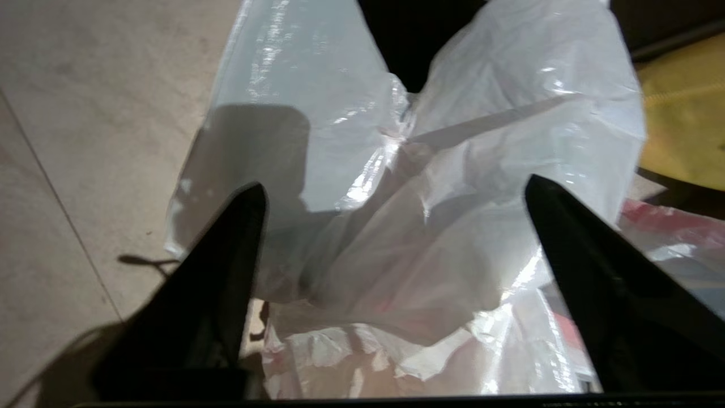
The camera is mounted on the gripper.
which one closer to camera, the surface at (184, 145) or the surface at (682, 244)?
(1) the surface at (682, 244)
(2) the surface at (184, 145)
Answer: 1
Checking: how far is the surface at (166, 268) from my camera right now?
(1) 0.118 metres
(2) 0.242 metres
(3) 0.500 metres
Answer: 3
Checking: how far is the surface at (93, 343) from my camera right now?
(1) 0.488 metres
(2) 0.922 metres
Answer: 1
